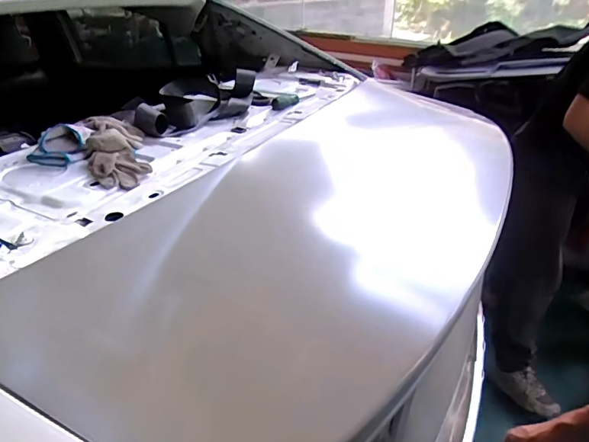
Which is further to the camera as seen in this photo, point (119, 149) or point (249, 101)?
point (249, 101)

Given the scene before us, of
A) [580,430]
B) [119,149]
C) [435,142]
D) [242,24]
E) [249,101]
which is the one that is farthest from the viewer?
[242,24]

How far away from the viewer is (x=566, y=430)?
0.530 metres

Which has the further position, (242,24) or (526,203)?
(242,24)

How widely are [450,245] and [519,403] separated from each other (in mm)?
582

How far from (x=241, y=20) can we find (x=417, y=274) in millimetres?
1177

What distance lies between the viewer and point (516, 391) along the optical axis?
1.523m

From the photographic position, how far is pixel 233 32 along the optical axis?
164.2 centimetres

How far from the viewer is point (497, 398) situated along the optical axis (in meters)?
1.487

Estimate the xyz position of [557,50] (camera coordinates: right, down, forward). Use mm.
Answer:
(1241, -805, 2085)

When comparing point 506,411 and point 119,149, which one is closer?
point 119,149

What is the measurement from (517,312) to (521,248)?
9.49 inches

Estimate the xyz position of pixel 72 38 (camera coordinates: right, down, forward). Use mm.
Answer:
(-1134, -935, 2259)

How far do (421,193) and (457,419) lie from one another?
749 mm

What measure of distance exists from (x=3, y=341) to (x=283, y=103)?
83.2 centimetres

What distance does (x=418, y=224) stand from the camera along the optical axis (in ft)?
5.293

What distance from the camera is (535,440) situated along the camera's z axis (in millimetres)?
555

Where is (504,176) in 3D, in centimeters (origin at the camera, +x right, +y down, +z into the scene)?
(68.6, -14.6, 144.2)

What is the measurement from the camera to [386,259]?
1.713 meters

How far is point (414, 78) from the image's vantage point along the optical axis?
7.911 ft

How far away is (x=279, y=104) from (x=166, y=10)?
89.6cm

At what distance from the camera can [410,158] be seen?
4.477 feet

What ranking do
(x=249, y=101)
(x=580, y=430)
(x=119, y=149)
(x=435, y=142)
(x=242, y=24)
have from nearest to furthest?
(x=580, y=430) → (x=119, y=149) → (x=249, y=101) → (x=435, y=142) → (x=242, y=24)
